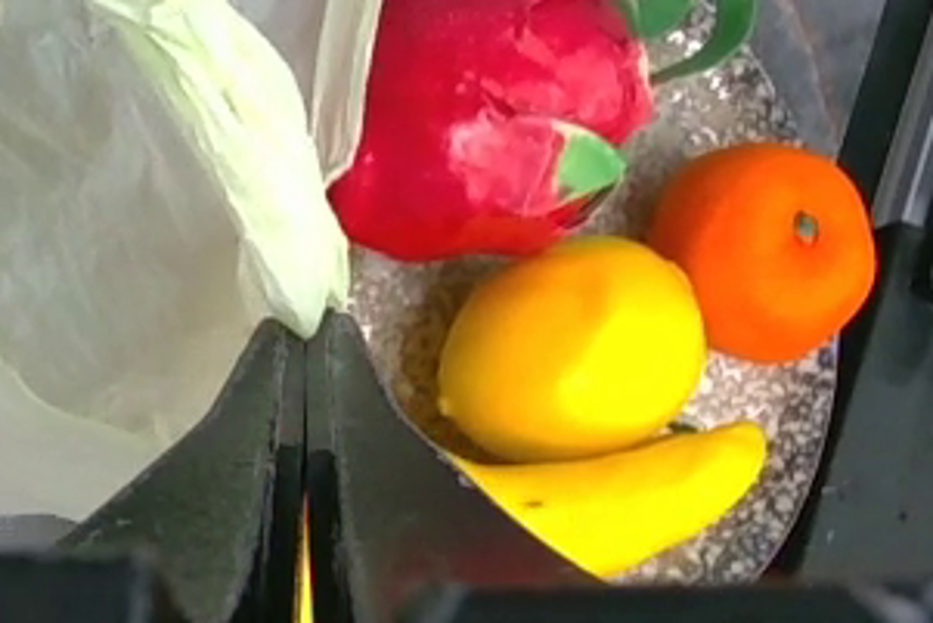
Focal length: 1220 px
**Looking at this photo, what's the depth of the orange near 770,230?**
15.2 in

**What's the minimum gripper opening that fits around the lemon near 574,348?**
3.2 in

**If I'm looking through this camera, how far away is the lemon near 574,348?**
13.7 in

